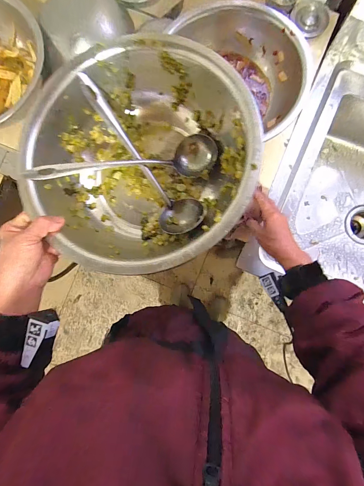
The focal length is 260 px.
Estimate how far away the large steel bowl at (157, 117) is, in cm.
38.8
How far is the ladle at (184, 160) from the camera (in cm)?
40.4
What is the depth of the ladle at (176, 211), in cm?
40.0
